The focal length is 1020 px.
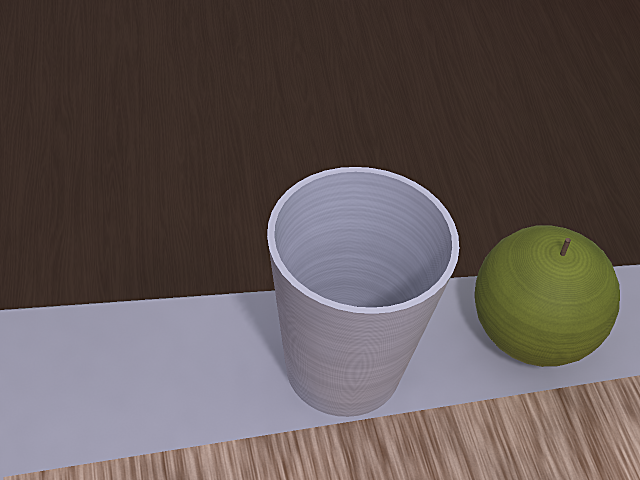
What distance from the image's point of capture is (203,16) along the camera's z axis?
2.015 metres

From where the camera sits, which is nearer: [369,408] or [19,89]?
[369,408]

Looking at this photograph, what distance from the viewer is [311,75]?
1922 millimetres

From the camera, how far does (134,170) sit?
1731mm

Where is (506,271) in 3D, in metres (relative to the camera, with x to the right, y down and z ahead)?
(0.088, 0.015, 0.481)

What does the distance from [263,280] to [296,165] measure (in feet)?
0.853

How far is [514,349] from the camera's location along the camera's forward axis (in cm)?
48.7

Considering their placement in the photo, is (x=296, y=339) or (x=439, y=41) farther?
(x=439, y=41)

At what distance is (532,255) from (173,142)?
1362 mm

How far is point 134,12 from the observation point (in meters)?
2.008

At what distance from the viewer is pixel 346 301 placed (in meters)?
0.510

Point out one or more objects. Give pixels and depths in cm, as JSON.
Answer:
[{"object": "cup", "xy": [356, 264], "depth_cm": 49.3}]

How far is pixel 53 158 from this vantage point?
1.736 metres

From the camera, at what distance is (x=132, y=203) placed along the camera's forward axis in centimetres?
168.2

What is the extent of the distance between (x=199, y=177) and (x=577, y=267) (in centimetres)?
130.3

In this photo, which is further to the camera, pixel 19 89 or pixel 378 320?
pixel 19 89

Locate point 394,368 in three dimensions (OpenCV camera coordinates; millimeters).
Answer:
(33, 58, 457)

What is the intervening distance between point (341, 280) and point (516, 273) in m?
0.085
